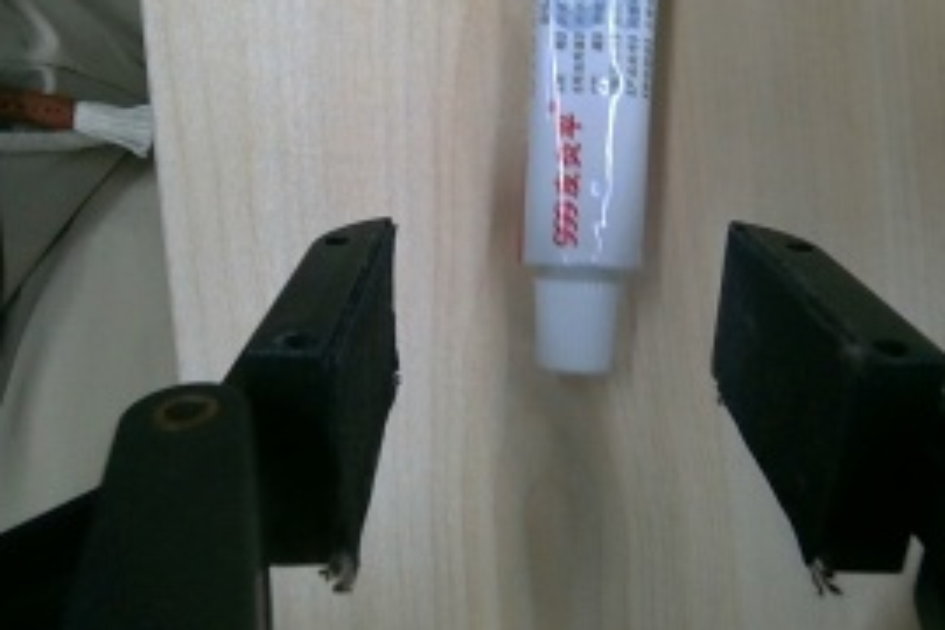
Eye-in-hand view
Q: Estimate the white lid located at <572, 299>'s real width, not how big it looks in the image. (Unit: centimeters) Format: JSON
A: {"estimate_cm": 1.3}
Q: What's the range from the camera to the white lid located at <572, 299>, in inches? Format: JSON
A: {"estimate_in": 5.1}
